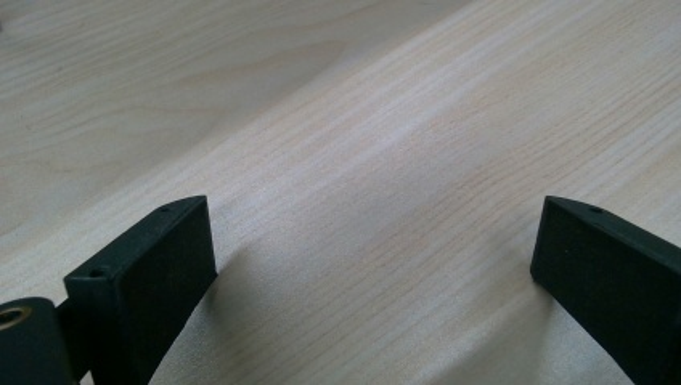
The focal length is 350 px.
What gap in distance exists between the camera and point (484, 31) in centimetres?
20.6

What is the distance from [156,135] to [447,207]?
0.145 meters

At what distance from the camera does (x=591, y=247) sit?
0.266 feet

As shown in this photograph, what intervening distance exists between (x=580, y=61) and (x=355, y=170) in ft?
0.471

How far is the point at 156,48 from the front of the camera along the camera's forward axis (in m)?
0.206

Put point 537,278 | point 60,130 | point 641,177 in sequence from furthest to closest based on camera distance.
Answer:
1. point 60,130
2. point 641,177
3. point 537,278

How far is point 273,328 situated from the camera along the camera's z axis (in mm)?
130

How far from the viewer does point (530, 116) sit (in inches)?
6.85

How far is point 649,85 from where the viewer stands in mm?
182

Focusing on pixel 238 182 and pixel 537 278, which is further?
pixel 238 182

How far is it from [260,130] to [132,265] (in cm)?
11.6

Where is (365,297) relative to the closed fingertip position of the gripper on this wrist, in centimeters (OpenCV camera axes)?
(0.0, 3.3, 2.0)

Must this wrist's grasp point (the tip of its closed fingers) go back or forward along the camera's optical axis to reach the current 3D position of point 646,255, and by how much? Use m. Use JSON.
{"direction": "back", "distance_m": 0.045}

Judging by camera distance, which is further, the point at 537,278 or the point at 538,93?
the point at 538,93

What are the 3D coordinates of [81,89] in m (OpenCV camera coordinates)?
(-0.144, -0.058, 0.191)

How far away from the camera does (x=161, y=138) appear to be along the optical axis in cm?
17.3

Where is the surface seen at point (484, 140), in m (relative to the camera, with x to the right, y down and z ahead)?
(0.069, -0.025, 0.168)

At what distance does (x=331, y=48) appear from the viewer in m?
0.202

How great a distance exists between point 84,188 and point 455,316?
17.2 cm

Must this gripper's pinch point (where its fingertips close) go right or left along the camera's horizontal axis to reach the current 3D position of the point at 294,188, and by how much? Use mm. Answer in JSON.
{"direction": "left", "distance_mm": 30}

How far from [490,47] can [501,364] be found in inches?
6.57

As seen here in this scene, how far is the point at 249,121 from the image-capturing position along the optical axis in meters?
0.177

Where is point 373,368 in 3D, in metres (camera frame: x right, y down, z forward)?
(0.012, 0.062, 0.122)

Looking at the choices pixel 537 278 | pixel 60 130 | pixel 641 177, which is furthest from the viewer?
pixel 60 130

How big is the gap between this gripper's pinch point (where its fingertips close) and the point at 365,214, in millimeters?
37

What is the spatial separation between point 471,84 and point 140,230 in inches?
6.71

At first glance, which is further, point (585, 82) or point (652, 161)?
point (585, 82)
